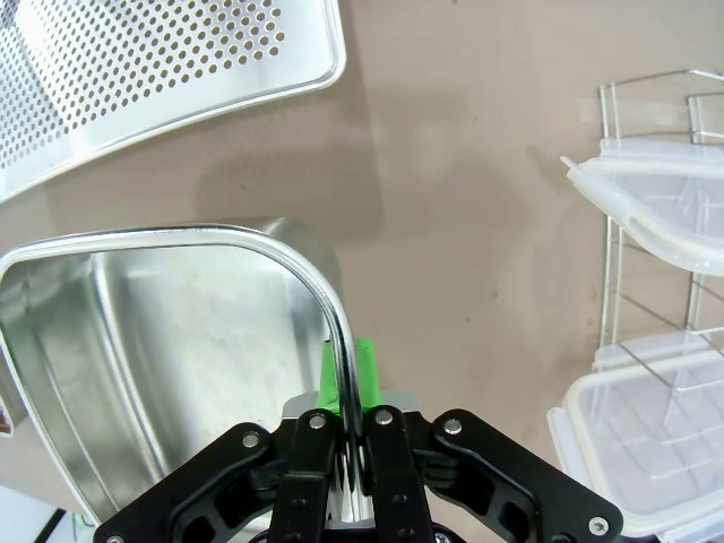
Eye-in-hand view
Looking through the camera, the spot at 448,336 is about 30.0 cm away.
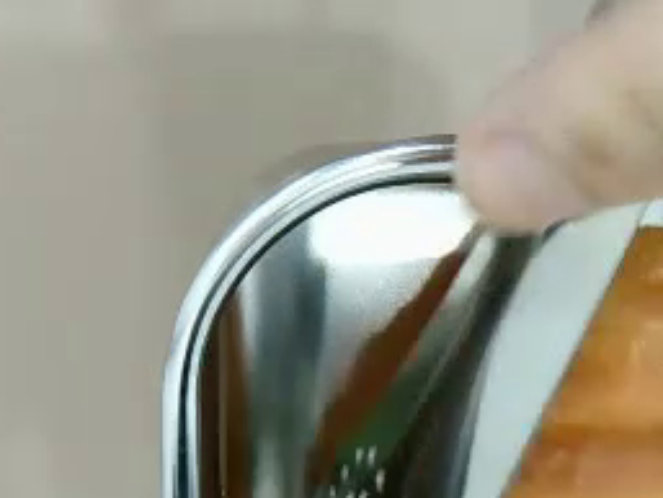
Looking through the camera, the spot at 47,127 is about 28.3 cm away.
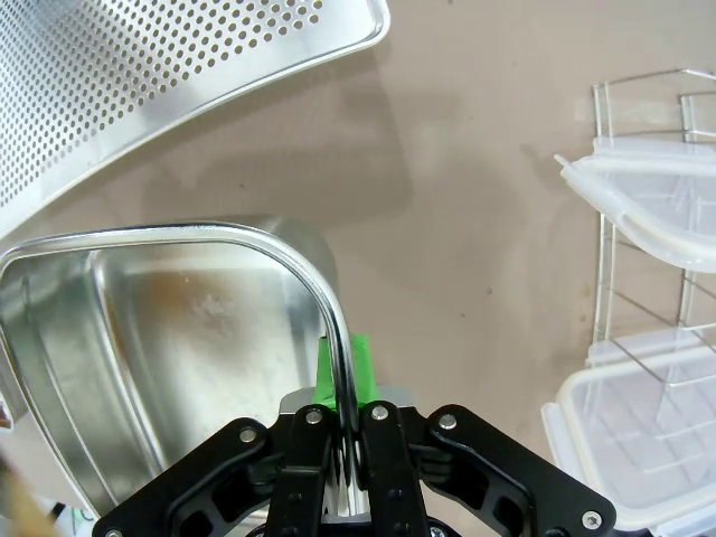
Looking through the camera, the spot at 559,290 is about 28.2 cm away.
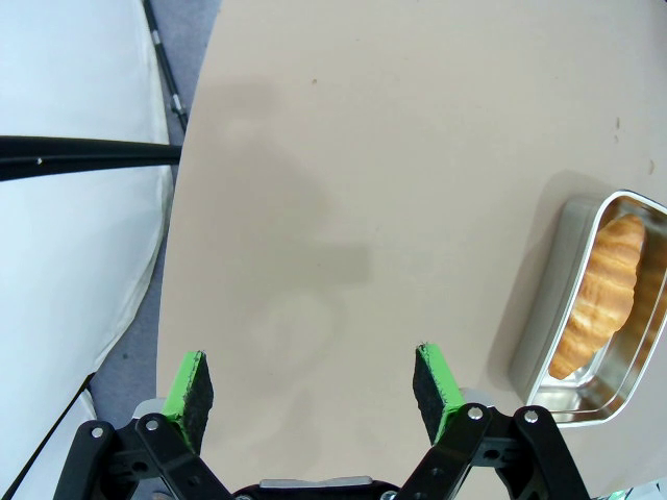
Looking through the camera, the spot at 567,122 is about 23.7 cm away.
